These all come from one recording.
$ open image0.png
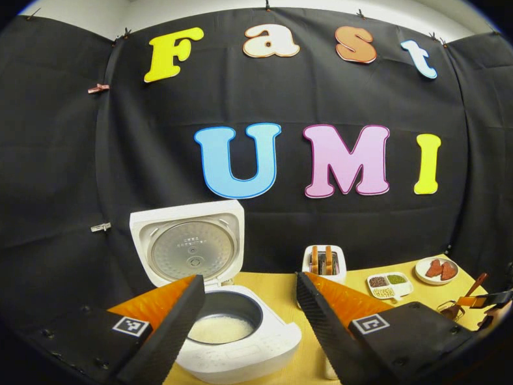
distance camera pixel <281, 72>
0.696 m
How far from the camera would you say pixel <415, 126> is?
0.653 m
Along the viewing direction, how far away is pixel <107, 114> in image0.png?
0.741 m
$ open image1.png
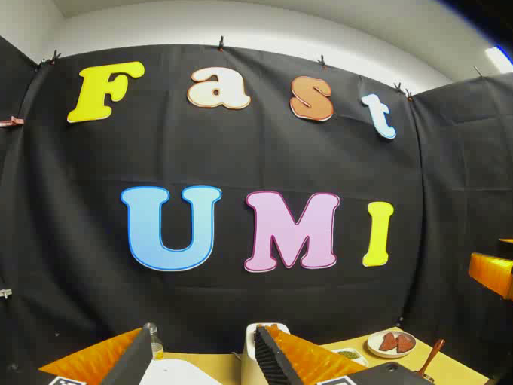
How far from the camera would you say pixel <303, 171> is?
0.873 m
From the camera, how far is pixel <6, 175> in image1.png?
0.523 m
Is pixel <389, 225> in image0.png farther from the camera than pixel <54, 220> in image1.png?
Yes
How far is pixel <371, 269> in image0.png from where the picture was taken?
0.711 m
